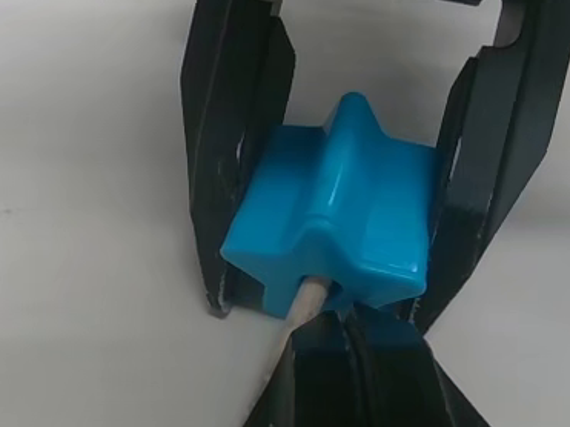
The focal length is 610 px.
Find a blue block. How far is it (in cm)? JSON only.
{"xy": [331, 221], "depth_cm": 8.8}
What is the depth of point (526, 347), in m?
0.114
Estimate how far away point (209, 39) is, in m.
0.100
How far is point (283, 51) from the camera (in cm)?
11.0
